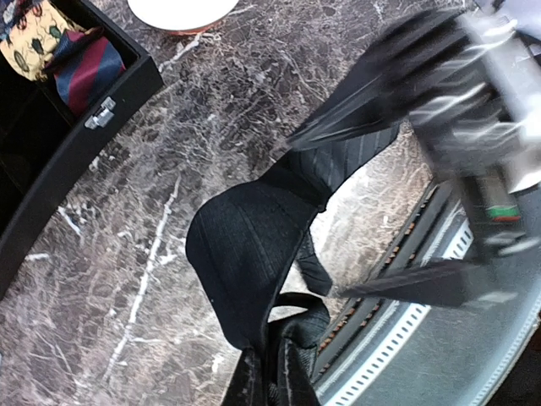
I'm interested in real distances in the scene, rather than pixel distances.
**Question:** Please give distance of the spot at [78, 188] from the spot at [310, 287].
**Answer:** Approx. 28.3 cm.

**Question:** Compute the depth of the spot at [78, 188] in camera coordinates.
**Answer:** Approx. 27.1 cm.

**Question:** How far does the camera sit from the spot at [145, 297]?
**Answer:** Approx. 29.2 cm.

